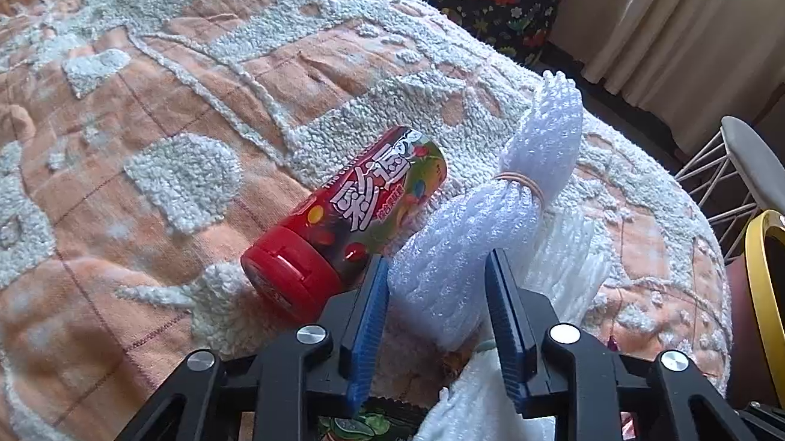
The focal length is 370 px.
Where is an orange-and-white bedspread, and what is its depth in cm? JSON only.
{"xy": [154, 89], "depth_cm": 15.4}
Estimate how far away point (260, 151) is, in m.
0.155
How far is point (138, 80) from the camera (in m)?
0.155
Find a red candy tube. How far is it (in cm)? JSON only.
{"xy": [314, 255], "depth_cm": 10.9}
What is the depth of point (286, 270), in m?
0.104
